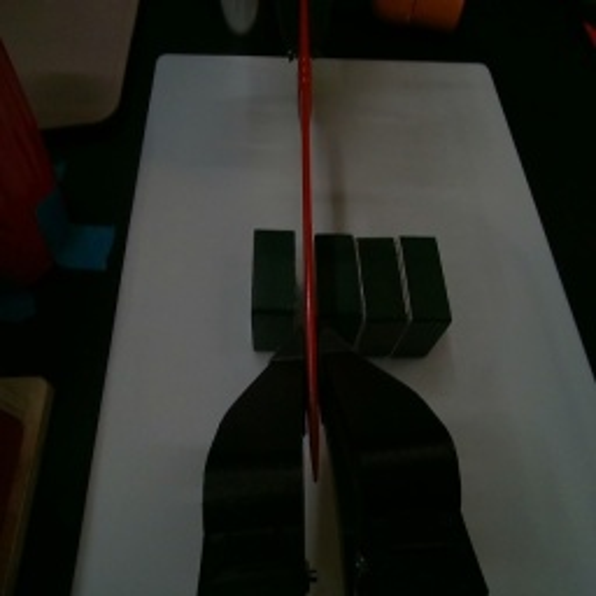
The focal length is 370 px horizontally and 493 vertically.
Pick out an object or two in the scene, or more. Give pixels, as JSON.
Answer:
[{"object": "white board", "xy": [140, 352]}, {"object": "roll", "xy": [350, 292]}]

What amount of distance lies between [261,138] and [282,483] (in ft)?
0.62

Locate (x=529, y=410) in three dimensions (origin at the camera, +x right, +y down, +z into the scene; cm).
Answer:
(11.8, 4.3, 18.5)

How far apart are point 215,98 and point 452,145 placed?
155 mm

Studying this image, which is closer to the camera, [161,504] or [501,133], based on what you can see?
[161,504]

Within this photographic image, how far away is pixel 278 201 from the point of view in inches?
8.40

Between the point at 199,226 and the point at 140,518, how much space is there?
0.11 meters

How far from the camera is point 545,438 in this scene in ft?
0.60

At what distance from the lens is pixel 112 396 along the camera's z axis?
17.6 cm

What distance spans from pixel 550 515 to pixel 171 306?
20.1 cm

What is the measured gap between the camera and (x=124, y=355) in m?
0.18

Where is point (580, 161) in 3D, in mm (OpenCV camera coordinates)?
(188, -70, 241)

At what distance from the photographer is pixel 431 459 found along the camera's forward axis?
0.07m

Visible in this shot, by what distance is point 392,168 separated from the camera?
22.6cm

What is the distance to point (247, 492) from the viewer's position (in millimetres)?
71

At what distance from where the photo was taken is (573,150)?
0.24m
